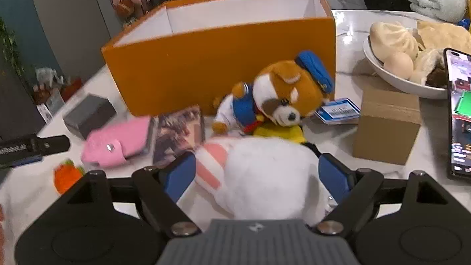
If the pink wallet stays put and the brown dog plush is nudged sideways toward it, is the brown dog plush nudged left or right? left
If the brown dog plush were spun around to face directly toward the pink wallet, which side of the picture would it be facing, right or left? left
